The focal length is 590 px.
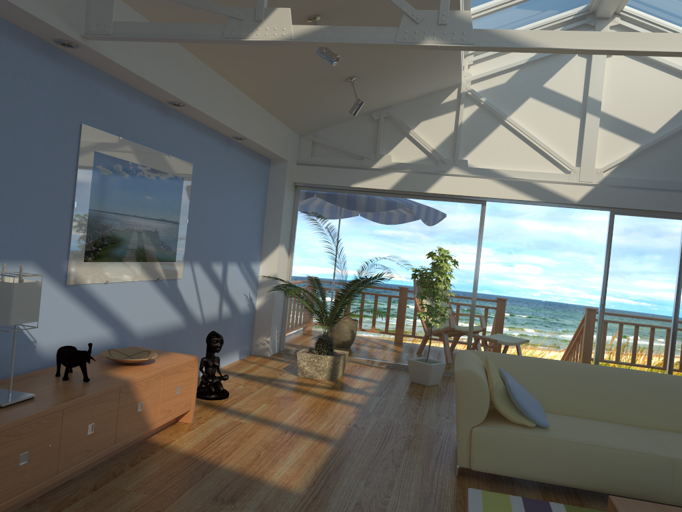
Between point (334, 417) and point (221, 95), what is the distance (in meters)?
2.69

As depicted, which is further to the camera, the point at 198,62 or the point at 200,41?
the point at 198,62

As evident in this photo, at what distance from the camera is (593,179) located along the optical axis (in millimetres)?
6240

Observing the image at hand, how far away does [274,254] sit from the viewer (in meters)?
6.60

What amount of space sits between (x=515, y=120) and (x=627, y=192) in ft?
4.57

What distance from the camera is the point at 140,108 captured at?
398cm

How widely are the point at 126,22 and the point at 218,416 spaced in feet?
8.68

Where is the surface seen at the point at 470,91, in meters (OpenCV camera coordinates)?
(1.43, -1.82, 6.51)

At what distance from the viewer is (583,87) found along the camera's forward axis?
6326mm

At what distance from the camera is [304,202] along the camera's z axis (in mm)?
6978

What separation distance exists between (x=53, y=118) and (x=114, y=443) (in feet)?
5.78

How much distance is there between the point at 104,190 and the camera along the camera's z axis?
367cm

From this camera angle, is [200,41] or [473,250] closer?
[200,41]

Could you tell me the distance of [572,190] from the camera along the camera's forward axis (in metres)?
6.24

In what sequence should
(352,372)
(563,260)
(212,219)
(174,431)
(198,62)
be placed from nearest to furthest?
(174,431)
(198,62)
(212,219)
(352,372)
(563,260)

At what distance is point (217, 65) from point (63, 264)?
1969 mm

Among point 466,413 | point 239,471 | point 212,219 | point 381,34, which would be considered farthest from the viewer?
point 212,219

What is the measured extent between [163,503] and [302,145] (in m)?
4.81

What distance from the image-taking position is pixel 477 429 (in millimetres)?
3447

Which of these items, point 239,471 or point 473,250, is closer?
point 239,471

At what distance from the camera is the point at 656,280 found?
613 cm

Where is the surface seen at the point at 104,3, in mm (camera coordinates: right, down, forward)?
(-1215, -1294, 3031)

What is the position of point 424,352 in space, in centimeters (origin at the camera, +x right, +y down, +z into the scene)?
(94, 109, 667)
